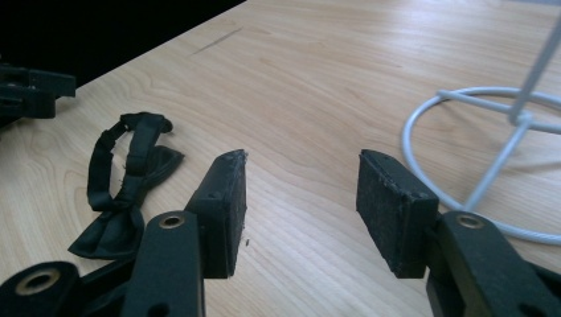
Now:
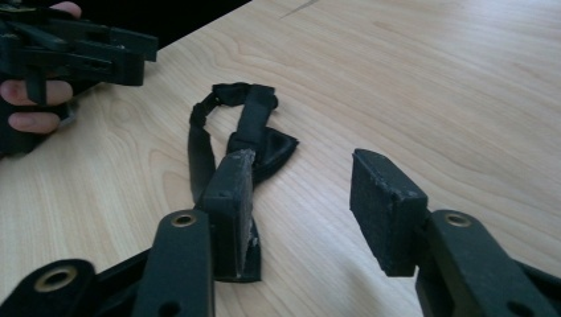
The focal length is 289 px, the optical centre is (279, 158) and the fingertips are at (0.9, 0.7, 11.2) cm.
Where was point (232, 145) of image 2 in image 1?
[126, 161]
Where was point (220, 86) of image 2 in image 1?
[126, 115]
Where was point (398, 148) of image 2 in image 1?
[257, 154]
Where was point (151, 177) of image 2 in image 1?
[64, 193]
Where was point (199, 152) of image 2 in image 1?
[101, 169]
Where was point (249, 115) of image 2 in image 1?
[139, 137]
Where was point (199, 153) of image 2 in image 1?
[100, 170]
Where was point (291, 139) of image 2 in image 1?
[177, 153]
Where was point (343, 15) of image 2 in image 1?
[237, 53]
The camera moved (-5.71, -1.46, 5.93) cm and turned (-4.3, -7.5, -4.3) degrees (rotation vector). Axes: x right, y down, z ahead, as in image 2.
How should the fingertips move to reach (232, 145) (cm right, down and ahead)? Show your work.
In image 1: (126, 161)
Lens distortion: small
Corrected for the turn = (126, 161) rotated by (4.3, 7.5, 4.3) degrees = (172, 130)
Parallax in x = 172 - 232 = -60 px
Pixels from centre = 172 - 279 = -107 px
Depth = (focal length * move right - pixels from centre * move ahead) / parallax = (289 * (-5.71) - (-107) * 5.93) / (-60) = (-1650.19 - (-634.51)) / (-60) = -1015.68 / (-60) = 16.9 cm
Right of the camera = (x - centre x) * depth / focal length = (232 - 279) * 16.9 / 289 = -2.7 cm
Down from the camera = (y - centre y) * depth / focal length = (145 - 158) * 16.9 / 289 = -0.8 cm
From the fingertips = (right, down, depth) - fingertips = (-2.7, -0.8, 16.9) - (0.9, 0.7, 11.2) = (-3.6, -1.5, 5.7) cm
Is that point where the fingertips would close? no
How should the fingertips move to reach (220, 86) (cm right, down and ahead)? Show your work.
In image 1: (126, 115)
Lens distortion: small
Corrected for the turn = (126, 115) rotated by (4.3, 7.5, 4.3) degrees = (174, 86)
Parallax in x = 174 - 220 = -46 px
Pixels from centre = 174 - 279 = -105 px
Depth = (focal length * move right - pixels from centre * move ahead) / parallax = (289 * (-5.71) - (-105) * 5.93) / (-46) = (-1650.19 - (-622.65)) / (-46) = -1027.54 / (-46) = 22.3 cm
Right of the camera = (x - centre x) * depth / focal length = (220 - 279) * 22.3 / 289 = -4.6 cm
Down from the camera = (y - centre y) * depth / focal length = (86 - 158) * 22.3 / 289 = -5.6 cm
From the fingertips = (right, down, depth) - fingertips = (-4.6, -5.6, 22.3) - (0.9, 0.7, 11.2) = (-5.5, -6.3, 11.1) cm
Is that point where the fingertips would close? no
